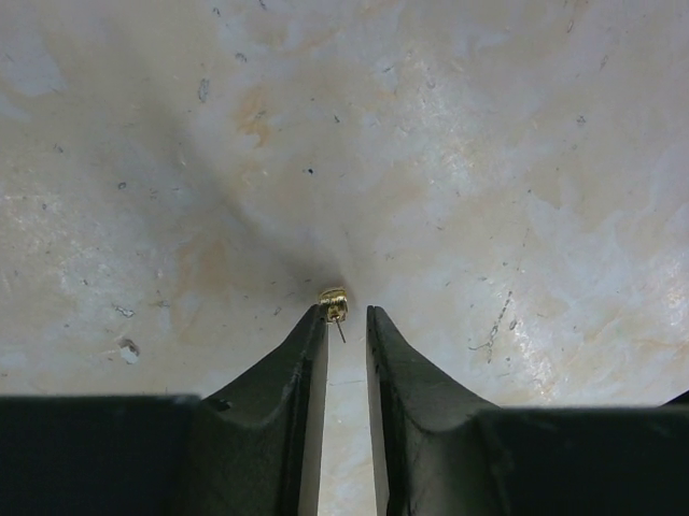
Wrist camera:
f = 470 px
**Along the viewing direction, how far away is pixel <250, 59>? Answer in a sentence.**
From the viewpoint of this photo, pixel <250, 59> is 12.3 centimetres away.

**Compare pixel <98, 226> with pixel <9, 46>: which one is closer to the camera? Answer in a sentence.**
Between pixel <9, 46> and pixel <98, 226>, the nearer to the camera turns out to be pixel <9, 46>.

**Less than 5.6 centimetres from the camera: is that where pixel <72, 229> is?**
No

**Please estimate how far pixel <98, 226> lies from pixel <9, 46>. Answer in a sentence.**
In the real scene, pixel <98, 226> and pixel <9, 46> are separated by 4.8 centimetres, point to point.

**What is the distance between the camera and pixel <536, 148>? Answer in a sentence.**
Along the camera's viewing axis, pixel <536, 148> is 15.2 centimetres out.

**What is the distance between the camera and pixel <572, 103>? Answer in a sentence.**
The distance between the lens and pixel <572, 103> is 14.9 centimetres.

